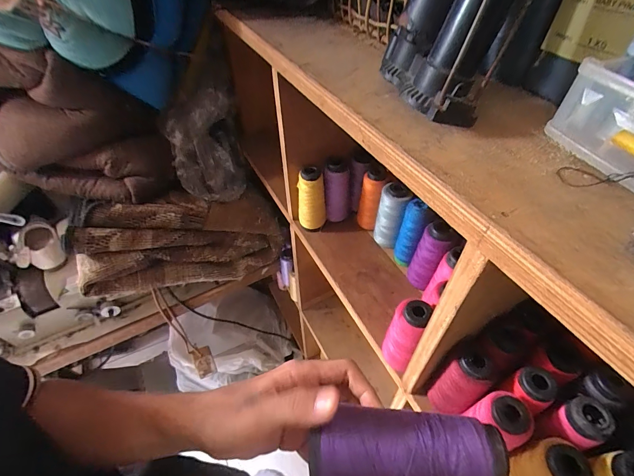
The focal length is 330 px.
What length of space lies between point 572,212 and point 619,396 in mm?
216

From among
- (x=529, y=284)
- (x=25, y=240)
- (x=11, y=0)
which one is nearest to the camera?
(x=529, y=284)

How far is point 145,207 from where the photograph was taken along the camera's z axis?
1.966 feet

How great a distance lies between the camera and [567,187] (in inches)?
8.34

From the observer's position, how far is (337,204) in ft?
1.870

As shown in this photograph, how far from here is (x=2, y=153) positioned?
23.18 inches

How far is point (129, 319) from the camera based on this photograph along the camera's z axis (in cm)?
79.1

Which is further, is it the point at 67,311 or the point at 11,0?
the point at 67,311

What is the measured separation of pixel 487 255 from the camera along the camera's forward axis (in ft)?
0.682

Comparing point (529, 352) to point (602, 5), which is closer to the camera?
point (602, 5)

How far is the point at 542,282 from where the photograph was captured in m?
0.179

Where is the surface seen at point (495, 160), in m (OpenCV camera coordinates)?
(0.127, -0.055, 0.234)

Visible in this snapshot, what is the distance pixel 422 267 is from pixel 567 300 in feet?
0.974

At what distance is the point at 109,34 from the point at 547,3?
0.538 meters

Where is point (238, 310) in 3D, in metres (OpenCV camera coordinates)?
(-0.302, 0.277, 1.268)

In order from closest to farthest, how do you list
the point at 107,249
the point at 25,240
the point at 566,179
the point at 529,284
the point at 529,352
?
1. the point at 529,284
2. the point at 566,179
3. the point at 529,352
4. the point at 107,249
5. the point at 25,240

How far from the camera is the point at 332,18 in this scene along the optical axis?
451 millimetres

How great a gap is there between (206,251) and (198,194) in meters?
0.118

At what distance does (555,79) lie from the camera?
279 millimetres

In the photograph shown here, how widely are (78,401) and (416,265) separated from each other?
1.367ft

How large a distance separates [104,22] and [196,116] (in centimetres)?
19.4

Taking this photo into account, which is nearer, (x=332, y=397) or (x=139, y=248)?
(x=332, y=397)

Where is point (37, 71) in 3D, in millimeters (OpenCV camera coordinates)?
(-428, -255, 506)
